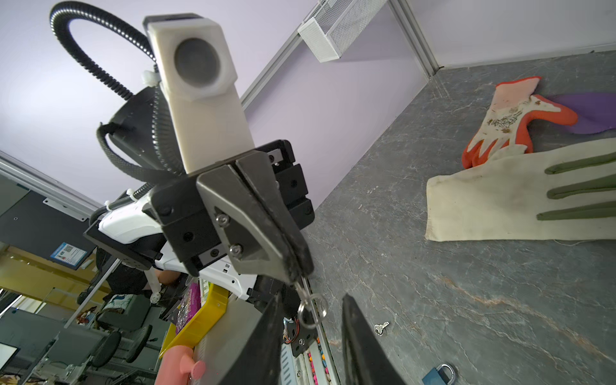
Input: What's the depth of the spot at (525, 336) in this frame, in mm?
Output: Looking through the camera, the spot at (525, 336) is about 257 millimetres away.
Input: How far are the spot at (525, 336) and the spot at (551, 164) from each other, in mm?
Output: The distance of the spot at (525, 336) from the spot at (551, 164) is about 230 millimetres.
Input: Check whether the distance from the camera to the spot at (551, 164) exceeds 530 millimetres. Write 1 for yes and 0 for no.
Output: 0
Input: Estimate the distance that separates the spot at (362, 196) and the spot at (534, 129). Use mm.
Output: The estimated distance from the spot at (534, 129) to the spot at (362, 196) is 363 millimetres.
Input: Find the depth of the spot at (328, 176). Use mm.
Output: The distance between the lens and the spot at (328, 176) is 775 millimetres.
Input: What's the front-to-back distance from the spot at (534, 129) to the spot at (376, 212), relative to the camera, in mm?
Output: Subtracting the depth of the spot at (534, 129) from that of the spot at (376, 212) gives 162 millimetres.
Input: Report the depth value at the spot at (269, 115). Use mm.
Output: The spot at (269, 115) lies at roughly 671 millimetres from the camera.
